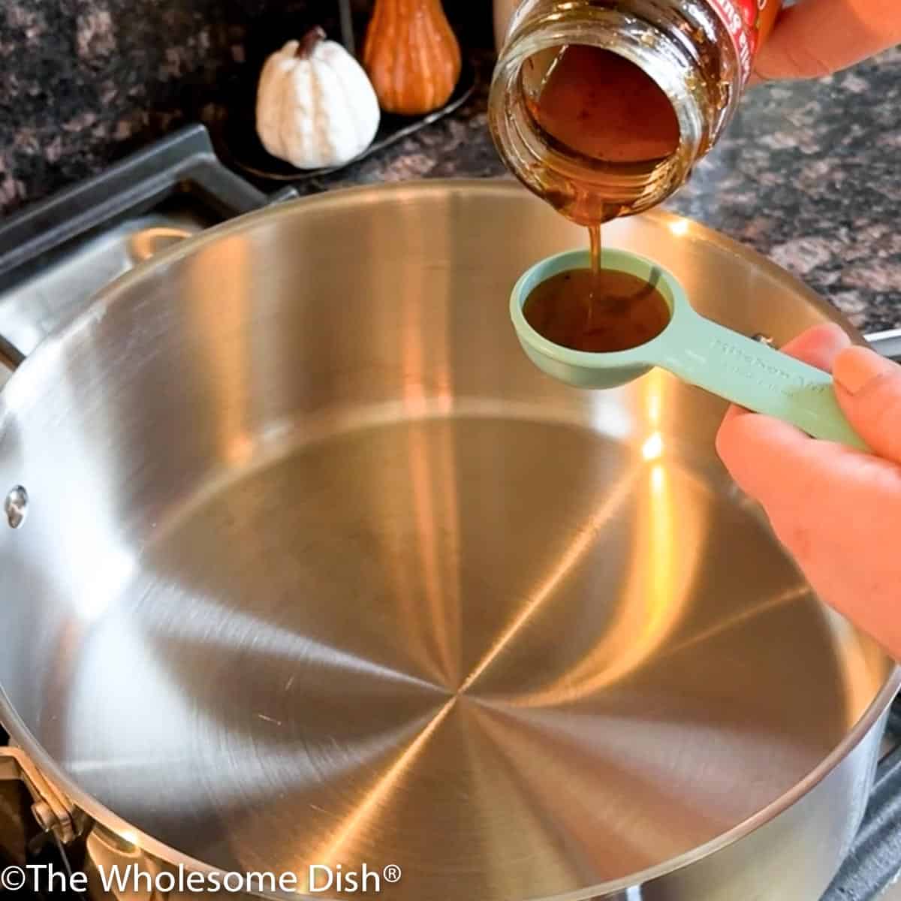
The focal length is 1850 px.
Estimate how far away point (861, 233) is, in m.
0.636
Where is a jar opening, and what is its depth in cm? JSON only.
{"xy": [598, 113], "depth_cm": 48.6}
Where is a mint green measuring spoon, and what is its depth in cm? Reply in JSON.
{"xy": [688, 355], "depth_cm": 48.4}
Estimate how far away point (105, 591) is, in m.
0.579
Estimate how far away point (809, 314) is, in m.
0.548
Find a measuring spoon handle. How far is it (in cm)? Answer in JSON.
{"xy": [754, 377], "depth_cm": 46.7}
